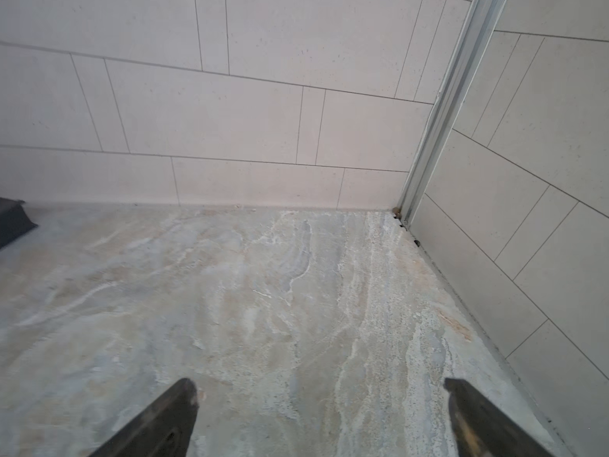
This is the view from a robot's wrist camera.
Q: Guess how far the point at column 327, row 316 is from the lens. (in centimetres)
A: 32.7 centimetres
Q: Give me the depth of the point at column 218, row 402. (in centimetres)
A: 24.0 centimetres
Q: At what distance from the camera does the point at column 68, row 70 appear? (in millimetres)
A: 378 millimetres
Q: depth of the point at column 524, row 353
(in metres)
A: 0.328 metres
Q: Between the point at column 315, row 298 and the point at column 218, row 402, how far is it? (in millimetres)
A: 157 millimetres
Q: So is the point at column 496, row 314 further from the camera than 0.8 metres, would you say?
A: nope
